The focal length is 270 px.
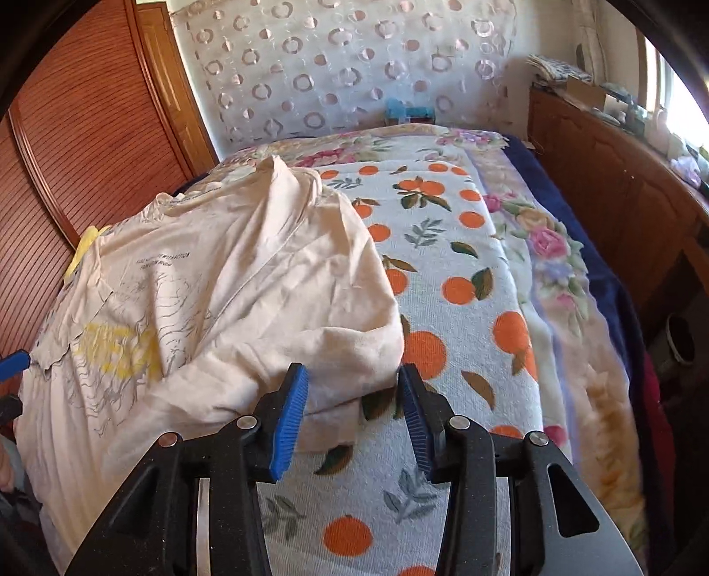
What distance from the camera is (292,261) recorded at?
17.1 centimetres

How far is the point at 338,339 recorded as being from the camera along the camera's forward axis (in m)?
0.12

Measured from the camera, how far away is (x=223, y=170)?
104.5cm

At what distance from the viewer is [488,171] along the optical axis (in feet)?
2.37

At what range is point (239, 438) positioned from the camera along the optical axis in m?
0.07

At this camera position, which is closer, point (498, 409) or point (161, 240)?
point (498, 409)

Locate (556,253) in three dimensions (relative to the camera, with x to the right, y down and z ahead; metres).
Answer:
(0.448, -0.108, 0.473)

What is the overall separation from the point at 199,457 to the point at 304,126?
6.830 feet

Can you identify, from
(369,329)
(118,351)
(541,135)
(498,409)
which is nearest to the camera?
(498,409)

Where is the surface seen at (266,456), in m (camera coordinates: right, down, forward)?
(-0.023, 0.042, 0.065)

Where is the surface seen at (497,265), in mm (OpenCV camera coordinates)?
(90, -23, 152)

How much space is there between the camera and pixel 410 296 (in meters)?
0.15

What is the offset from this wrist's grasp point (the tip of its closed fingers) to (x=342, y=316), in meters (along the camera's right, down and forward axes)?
(-0.006, -0.030, 0.014)

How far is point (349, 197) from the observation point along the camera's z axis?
0.739 feet

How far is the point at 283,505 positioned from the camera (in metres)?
0.09

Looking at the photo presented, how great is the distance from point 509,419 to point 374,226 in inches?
6.04

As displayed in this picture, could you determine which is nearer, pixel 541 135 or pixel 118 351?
pixel 118 351

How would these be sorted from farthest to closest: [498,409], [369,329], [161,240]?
[161,240] → [369,329] → [498,409]

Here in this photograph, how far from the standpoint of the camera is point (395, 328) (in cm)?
12.7

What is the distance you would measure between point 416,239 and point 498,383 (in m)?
0.11

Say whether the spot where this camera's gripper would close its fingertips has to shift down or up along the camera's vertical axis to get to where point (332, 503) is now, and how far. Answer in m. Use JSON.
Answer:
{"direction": "down", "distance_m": 0.045}

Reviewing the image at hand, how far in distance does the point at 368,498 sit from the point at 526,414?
7.8cm

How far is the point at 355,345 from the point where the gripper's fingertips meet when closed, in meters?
0.02

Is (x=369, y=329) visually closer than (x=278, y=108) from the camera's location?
Yes

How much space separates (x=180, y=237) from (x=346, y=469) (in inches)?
10.47

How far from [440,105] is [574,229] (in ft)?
4.59

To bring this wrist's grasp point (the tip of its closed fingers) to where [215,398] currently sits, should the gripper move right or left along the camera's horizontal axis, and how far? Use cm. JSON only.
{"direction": "left", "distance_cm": 6.2}
